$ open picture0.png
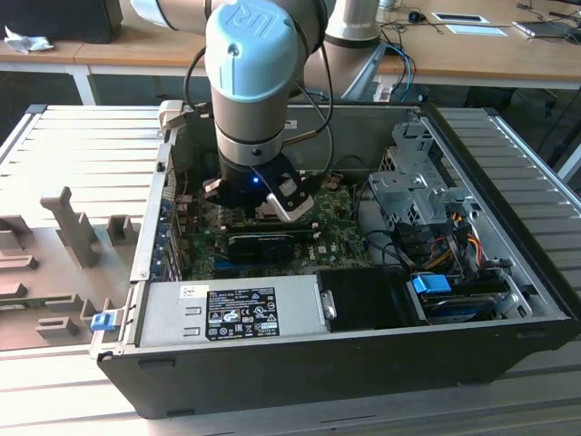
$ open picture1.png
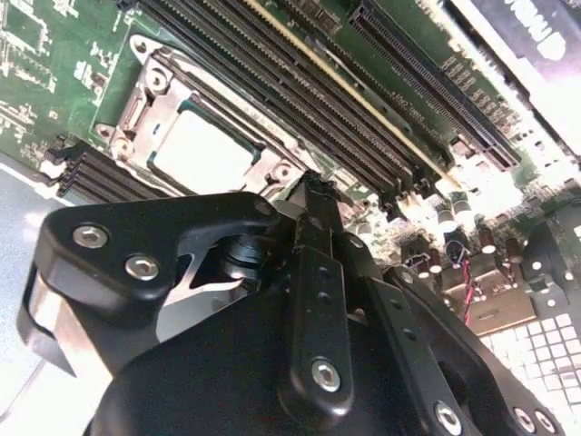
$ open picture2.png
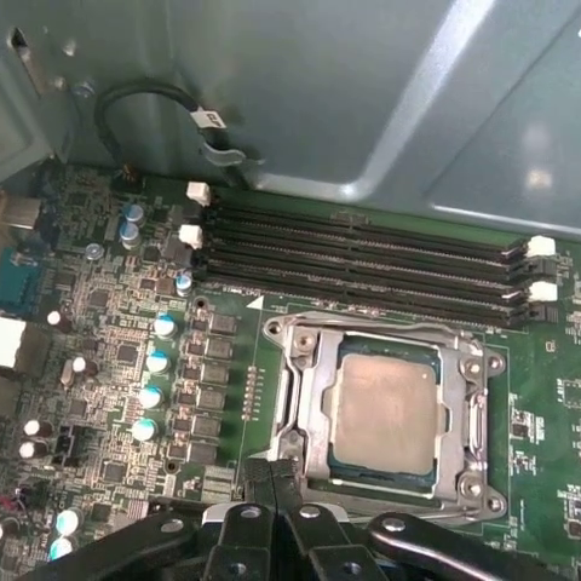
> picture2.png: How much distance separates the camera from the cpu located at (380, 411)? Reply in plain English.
Close to 18.6 centimeters.
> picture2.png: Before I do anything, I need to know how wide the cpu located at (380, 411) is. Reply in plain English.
Around 4.2 centimeters across.
